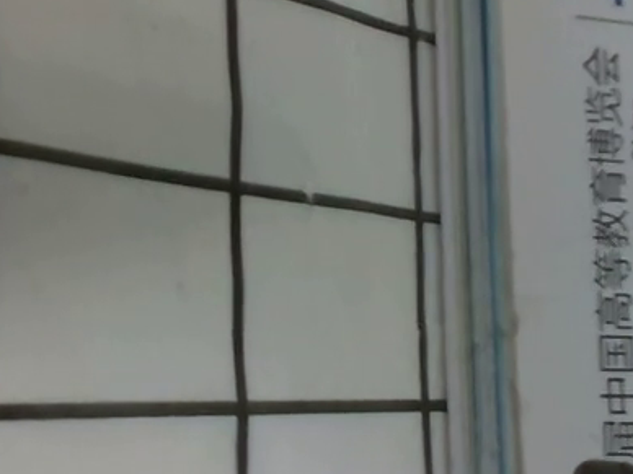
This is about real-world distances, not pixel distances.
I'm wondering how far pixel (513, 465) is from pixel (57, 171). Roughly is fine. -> 12 cm
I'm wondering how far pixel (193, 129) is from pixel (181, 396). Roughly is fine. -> 5 cm
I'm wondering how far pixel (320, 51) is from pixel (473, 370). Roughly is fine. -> 8 cm
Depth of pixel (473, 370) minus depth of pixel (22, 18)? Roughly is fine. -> 5 cm
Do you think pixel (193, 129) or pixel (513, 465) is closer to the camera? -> Pixel (193, 129)
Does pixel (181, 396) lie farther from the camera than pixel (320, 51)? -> No
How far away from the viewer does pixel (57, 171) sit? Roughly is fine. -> 17 cm
